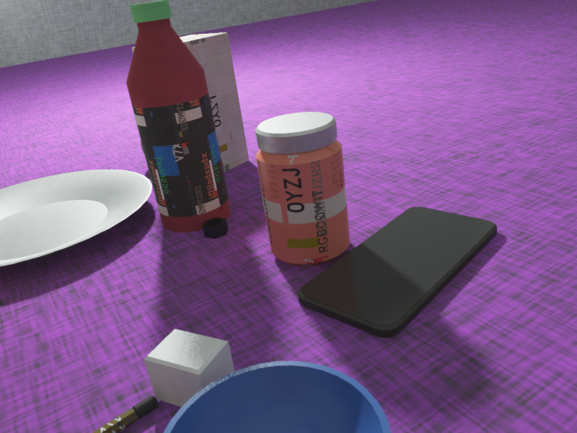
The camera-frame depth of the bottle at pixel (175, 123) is 0.409 metres.
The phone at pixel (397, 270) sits 0.334 metres from the camera.
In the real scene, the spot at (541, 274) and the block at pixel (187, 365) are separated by 0.226 metres, point to point.
